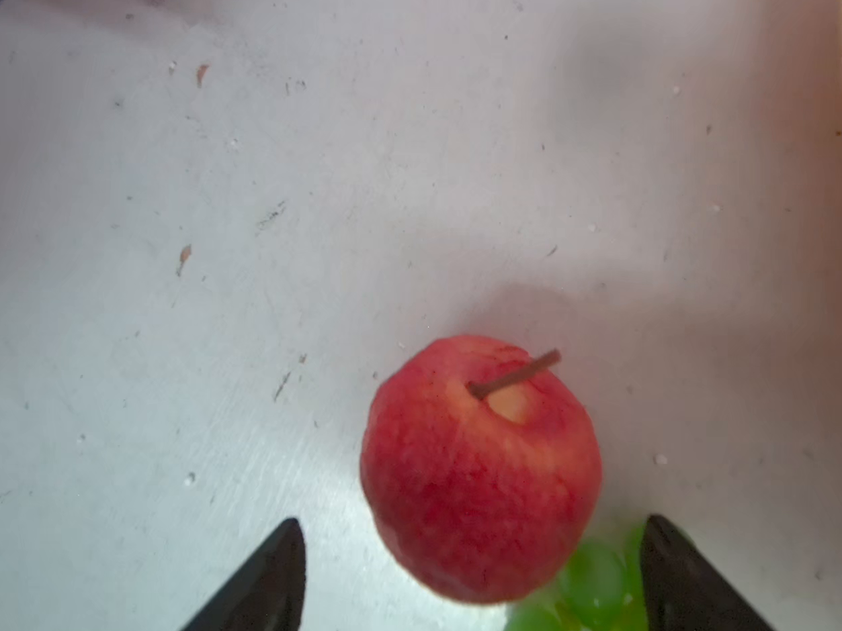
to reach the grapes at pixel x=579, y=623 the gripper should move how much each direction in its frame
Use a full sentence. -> The arm brings its fingertips to the grapes at pixel x=579, y=623 by translating the gripper 1.1 inches right, 1.6 inches down and 0.2 inches forward.
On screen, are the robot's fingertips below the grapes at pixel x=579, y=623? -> No.
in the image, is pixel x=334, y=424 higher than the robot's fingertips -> Yes.
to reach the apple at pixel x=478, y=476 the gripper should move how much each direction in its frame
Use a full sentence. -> The arm brings its fingertips to the apple at pixel x=478, y=476 by translating the gripper 0.1 inches right, 0.6 inches up and 0.0 inches forward.
